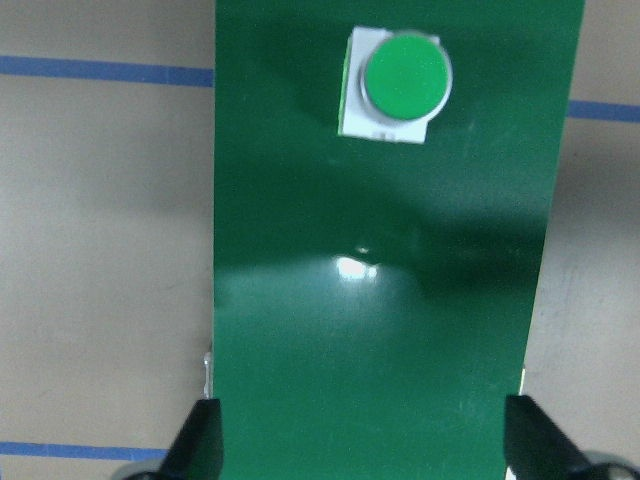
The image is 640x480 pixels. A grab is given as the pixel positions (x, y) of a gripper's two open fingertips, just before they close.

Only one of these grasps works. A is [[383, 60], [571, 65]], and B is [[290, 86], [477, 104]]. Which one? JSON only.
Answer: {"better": "B", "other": "finger_hits_object"}

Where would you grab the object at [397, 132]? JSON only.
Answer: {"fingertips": [[314, 82], [454, 101]]}

